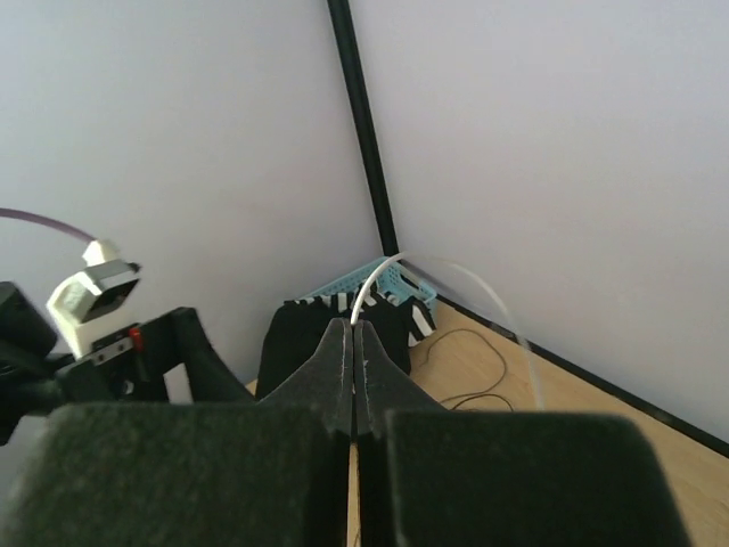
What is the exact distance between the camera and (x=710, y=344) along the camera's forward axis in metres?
0.599

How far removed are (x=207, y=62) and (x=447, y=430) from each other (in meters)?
0.841

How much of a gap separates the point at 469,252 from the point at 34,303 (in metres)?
0.776

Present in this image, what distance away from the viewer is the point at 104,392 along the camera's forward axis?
320 mm

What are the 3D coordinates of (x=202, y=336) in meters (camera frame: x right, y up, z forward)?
(-0.156, -0.057, 0.422)

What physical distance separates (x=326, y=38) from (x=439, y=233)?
44.2 centimetres

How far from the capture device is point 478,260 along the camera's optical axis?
35.30 inches

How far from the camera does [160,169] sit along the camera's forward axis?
0.755 metres

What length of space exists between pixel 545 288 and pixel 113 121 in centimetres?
76.4

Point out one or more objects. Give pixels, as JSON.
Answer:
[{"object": "thin white zip tie", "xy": [370, 278]}]

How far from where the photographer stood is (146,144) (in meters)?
0.729

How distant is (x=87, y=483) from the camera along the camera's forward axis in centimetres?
3.0

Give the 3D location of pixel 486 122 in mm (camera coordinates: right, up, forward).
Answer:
(187, 240, 695)

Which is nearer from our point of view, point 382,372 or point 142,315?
point 382,372

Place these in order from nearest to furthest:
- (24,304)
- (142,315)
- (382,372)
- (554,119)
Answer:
(382,372) < (24,304) < (554,119) < (142,315)

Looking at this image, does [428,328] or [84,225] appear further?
[428,328]

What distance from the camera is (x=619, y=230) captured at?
61.4 centimetres

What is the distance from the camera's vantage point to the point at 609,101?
1.743 feet
